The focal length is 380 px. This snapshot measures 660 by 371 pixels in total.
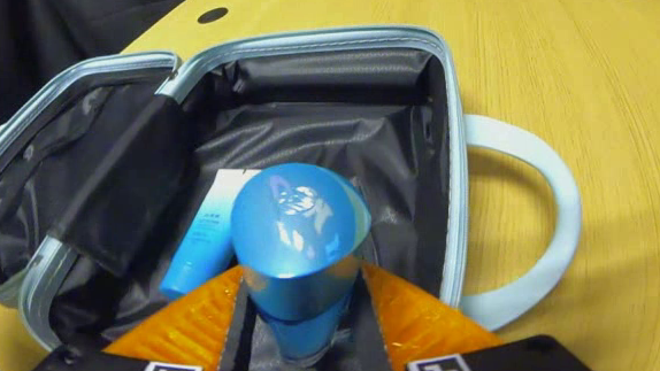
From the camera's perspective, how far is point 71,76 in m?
0.35

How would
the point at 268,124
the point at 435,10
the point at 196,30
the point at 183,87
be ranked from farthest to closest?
1. the point at 196,30
2. the point at 435,10
3. the point at 268,124
4. the point at 183,87

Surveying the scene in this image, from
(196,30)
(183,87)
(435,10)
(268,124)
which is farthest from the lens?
(196,30)

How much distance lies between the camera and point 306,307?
103mm

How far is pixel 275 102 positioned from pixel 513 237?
251 millimetres

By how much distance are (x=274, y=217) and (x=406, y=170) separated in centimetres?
20.5

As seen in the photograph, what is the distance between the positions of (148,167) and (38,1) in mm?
801

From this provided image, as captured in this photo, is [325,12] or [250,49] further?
[325,12]

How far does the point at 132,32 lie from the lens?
27.07 inches

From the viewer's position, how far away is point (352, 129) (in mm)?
316

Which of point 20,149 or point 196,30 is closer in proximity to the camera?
point 20,149

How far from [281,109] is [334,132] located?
0.06 meters

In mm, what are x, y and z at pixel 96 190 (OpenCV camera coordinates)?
(-156, 11, 213)

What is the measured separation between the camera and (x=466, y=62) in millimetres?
362

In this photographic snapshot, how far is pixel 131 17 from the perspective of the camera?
2.123 feet

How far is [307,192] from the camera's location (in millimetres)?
93

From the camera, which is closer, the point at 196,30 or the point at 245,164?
the point at 245,164

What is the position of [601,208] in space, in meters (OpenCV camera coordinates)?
(0.214, 0.034, 0.233)

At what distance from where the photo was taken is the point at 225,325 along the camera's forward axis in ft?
0.35

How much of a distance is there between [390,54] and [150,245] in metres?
0.26

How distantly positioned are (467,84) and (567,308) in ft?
0.84

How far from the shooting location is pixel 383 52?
286 mm

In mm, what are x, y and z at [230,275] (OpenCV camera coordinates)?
(-38, 42, 140)
